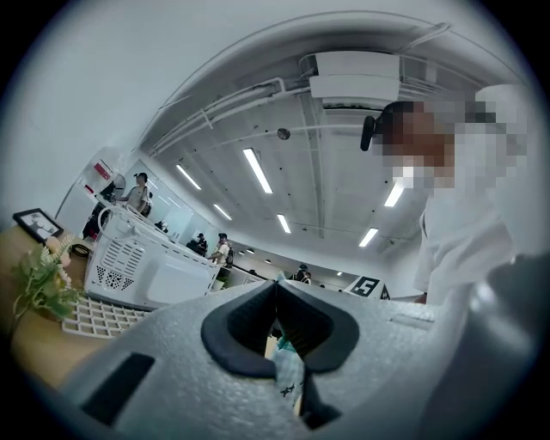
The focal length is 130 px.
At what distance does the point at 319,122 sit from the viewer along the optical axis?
6.094 ft

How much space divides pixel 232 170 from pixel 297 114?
2.84 m

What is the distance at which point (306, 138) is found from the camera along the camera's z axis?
226.2 centimetres

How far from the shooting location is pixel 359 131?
1788 mm

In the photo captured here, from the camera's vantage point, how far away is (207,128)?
292.0 cm

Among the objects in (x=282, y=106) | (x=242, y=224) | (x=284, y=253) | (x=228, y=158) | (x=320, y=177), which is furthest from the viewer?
(x=242, y=224)

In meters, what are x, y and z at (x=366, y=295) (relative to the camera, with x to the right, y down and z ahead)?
(0.180, 0.156, 0.203)

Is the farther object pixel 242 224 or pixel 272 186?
pixel 242 224

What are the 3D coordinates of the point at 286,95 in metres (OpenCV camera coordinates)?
(0.147, -1.575, 1.326)

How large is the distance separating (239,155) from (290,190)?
5.984ft

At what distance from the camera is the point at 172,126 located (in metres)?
2.67

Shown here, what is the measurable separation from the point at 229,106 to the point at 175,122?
2397mm

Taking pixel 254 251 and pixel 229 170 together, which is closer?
pixel 229 170

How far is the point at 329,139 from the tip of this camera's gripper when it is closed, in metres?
2.74

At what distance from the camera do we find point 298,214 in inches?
189.36

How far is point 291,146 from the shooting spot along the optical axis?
2.68 metres

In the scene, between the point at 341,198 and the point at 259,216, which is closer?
the point at 341,198

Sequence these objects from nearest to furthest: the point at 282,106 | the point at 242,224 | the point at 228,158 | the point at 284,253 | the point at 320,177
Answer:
1. the point at 282,106
2. the point at 320,177
3. the point at 228,158
4. the point at 284,253
5. the point at 242,224

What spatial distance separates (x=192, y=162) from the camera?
4.43 meters

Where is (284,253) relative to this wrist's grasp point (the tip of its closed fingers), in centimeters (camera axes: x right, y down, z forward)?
(37.8, 157.1, 552.8)

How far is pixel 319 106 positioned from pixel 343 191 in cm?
208.4

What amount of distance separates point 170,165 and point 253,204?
13.673 ft

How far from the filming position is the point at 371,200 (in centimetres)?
287.9

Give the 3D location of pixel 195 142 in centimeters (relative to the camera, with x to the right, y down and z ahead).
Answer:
(-259.3, -242.3, 349.9)

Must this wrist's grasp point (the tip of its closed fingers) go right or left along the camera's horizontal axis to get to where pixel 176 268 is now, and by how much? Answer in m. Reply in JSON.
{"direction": "left", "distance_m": 0.331}

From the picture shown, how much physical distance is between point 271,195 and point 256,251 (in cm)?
308.8

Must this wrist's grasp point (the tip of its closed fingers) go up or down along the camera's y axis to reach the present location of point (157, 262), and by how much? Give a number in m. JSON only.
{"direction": "down", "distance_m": 0.083}
